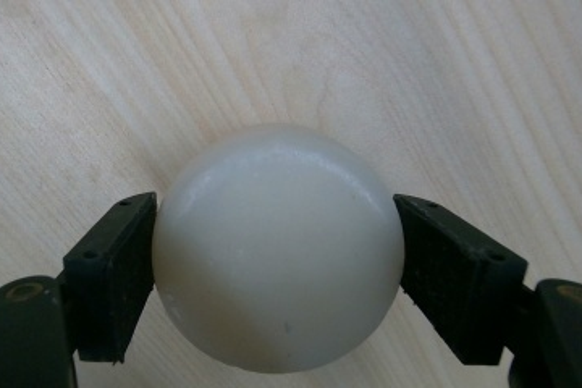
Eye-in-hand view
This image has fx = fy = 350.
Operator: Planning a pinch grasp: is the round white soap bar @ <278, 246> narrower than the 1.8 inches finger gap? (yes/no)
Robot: no
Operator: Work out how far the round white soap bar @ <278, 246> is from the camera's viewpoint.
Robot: 3.0 inches
